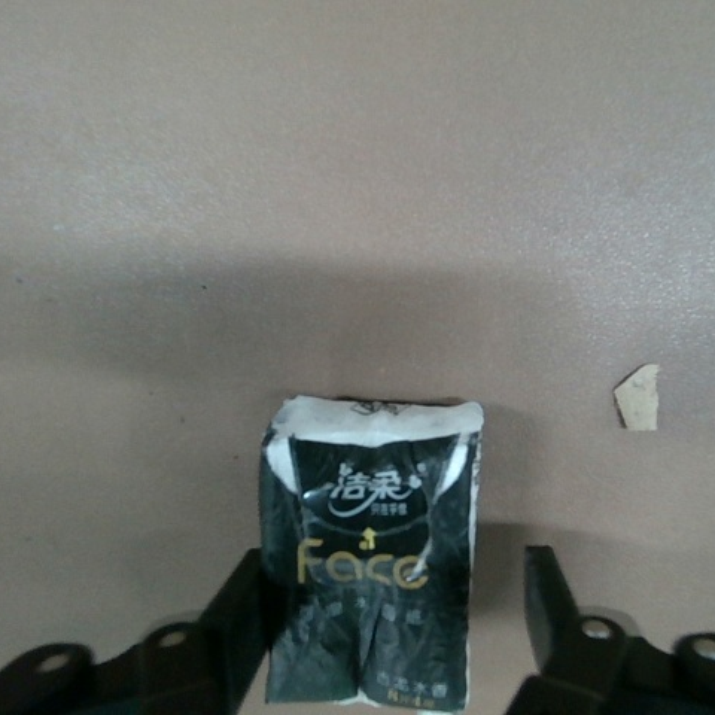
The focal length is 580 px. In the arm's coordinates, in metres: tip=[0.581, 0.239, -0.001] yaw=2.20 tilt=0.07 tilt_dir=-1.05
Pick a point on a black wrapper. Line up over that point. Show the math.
Black wrapper: at (371, 551)
Spot straight below the gripper: (400, 569)
Offset right in the picture ≈ -0.001 m
Offset up in the picture ≈ 0.021 m
Picture right, in the arm's axes = (cos(yaw), sin(yaw)) = (cos(2.20), sin(2.20)) = (-0.589, 0.808)
Picture up, in the arm's axes = (-sin(yaw), cos(yaw)) = (-0.808, -0.589)
Move = offset right × picture right + offset up × picture up = -0.001 × (-0.589, 0.808) + 0.021 × (-0.808, -0.589) = (-0.016, -0.013) m
Goal = tip + move = (0.581, 0.239) + (-0.016, -0.013) = (0.565, 0.226) m
Distance to move = √((-0.016)² + (-0.013)²) = 0.021 m
Lined up to begin with (within 0.02 m)? 0.021 ≥ 0.02, so no
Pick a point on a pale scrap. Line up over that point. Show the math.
Pale scrap: at (636, 396)
Spot straight below the gripper: (400, 569)
Offset right in the picture ≈ 0.065 m
Offset up in the picture ≈ 0.049 m
Picture right, in the arm's axes = (cos(yaw), sin(yaw)) = (cos(2.20), sin(2.20)) = (-0.589, 0.808)
Picture up, in the arm's axes = (-sin(yaw), cos(yaw)) = (-0.808, -0.589)
Move = offset right × picture right + offset up × picture up = 0.065 × (-0.589, 0.808) + 0.049 × (-0.808, -0.589) = (-0.078, 0.024) m
Goal = tip + move = (0.581, 0.239) + (-0.078, 0.024) = (0.503, 0.263) m
Distance to move = √((-0.078)² + 0.024²) = 0.082 m
Lined up to begin with (within 0.02 m)? 0.082 ≥ 0.02, so no
